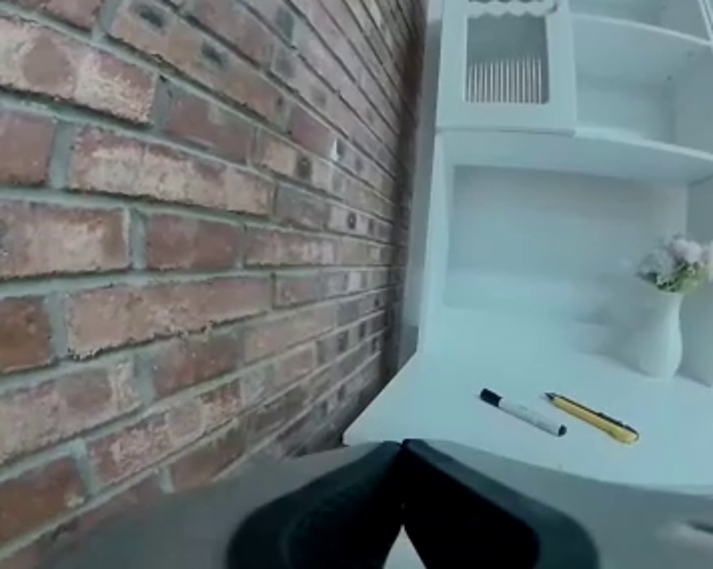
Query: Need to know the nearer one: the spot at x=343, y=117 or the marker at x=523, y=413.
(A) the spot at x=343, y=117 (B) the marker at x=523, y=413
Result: (B)
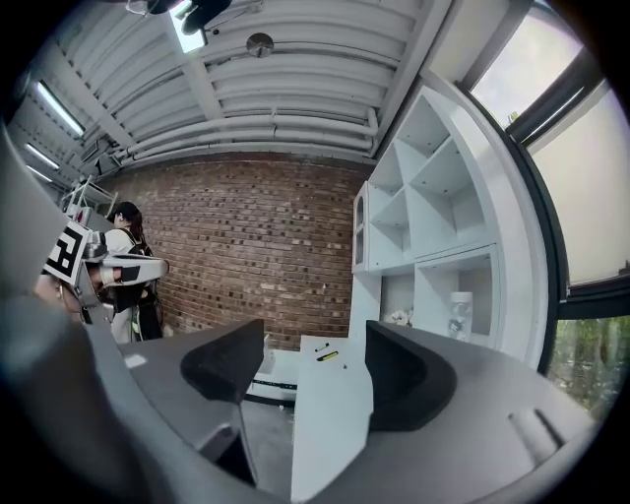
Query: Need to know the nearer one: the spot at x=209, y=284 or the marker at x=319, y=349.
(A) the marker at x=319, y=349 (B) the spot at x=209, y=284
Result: (A)
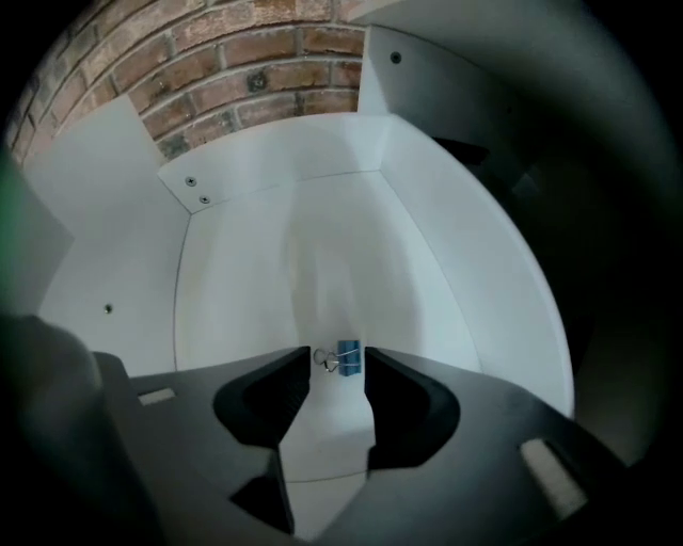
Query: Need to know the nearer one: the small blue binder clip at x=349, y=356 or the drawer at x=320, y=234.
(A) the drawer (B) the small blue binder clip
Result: (B)
